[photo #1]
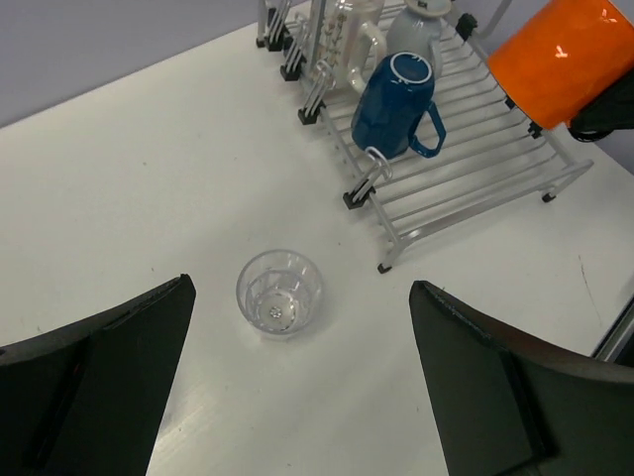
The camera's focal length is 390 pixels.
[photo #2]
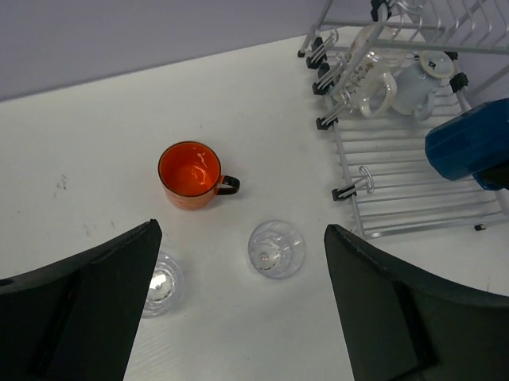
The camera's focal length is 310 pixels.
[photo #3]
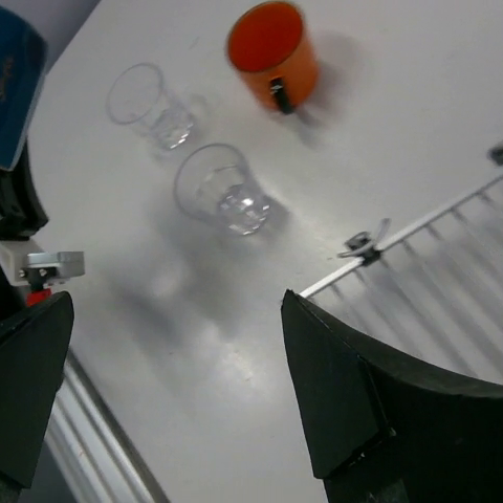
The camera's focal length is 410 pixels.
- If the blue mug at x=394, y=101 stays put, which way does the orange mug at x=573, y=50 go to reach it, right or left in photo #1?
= left
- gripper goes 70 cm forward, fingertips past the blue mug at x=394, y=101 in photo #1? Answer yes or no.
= Yes
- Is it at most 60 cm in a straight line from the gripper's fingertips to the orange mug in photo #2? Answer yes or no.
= Yes
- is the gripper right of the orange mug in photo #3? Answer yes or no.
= No
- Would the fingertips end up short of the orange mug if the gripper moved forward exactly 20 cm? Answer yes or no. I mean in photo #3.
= Yes
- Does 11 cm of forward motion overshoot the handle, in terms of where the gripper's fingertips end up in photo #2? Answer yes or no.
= No
